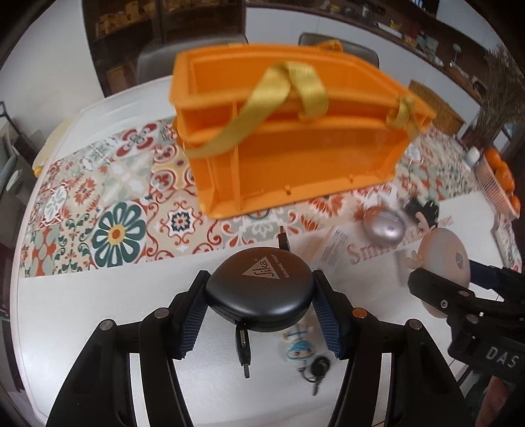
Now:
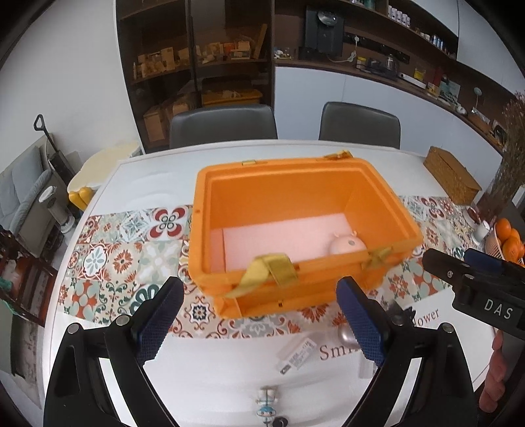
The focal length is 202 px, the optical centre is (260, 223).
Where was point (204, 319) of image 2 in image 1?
[188, 228]
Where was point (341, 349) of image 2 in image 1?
[372, 248]
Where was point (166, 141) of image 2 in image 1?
hidden
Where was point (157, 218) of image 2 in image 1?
[125, 138]
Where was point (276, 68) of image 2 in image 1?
[247, 9]
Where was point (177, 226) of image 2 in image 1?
[148, 139]
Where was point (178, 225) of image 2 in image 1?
[149, 138]
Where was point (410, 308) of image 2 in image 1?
[430, 202]
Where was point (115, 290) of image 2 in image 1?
[76, 225]
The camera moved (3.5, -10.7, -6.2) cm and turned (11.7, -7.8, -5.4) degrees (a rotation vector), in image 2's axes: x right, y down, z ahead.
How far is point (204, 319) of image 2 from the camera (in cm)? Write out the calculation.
In image 1: (188, 228)
Lens distortion: too large to triangulate
Estimated depth ≈ 28.7 cm
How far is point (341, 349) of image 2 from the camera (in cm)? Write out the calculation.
In image 1: (372, 248)
Lens distortion: too large to triangulate
Estimated depth ≈ 25.0 cm
